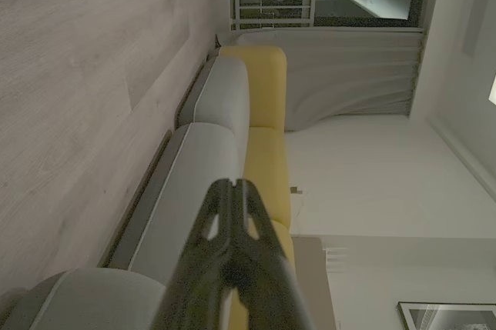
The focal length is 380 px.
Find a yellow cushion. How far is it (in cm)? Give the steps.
Pixel: (263, 58)
Endpoints: (253, 46), (253, 126)
Apparent size = 126 - 46 = 80 px
True size ≈ 65.0 cm
Distance = focal length * true size / apparent size = 380 * 65.0 / 80 = 308.8 cm
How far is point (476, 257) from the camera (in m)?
2.61
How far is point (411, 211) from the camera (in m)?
2.76
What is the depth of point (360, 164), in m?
3.29
